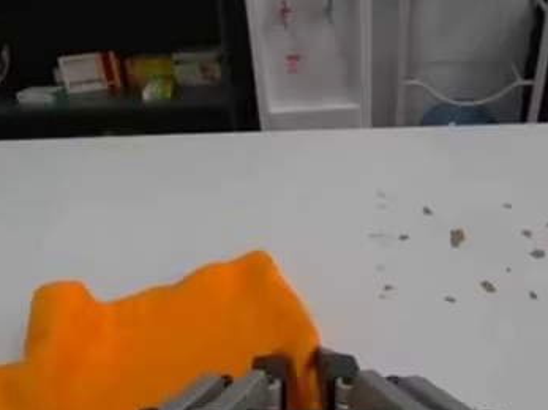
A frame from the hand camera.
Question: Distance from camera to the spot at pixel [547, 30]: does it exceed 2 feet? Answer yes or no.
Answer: Yes.

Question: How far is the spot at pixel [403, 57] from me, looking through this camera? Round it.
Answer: Approximately 5 feet.

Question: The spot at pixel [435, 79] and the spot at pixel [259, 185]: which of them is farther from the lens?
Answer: The spot at pixel [435, 79].

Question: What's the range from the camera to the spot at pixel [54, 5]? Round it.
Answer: Approximately 5 feet.

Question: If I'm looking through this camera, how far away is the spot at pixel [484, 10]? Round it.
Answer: Approximately 5 feet.

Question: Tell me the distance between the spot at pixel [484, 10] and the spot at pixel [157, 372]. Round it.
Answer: Approximately 5 feet.

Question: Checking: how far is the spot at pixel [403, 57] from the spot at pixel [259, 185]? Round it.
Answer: Approximately 4 feet.

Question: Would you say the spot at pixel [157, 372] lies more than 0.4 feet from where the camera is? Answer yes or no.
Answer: Yes.

